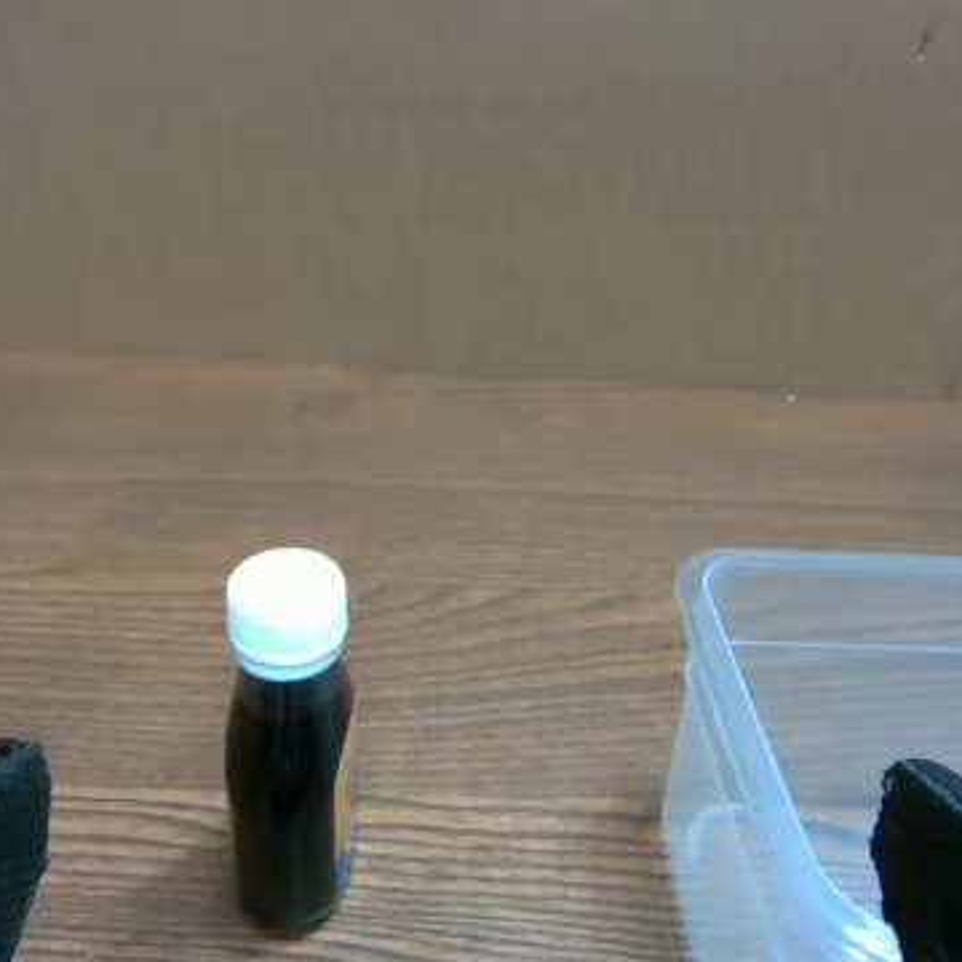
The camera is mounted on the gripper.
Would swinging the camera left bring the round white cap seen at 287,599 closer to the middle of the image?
Yes

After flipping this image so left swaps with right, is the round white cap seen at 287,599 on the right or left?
Right

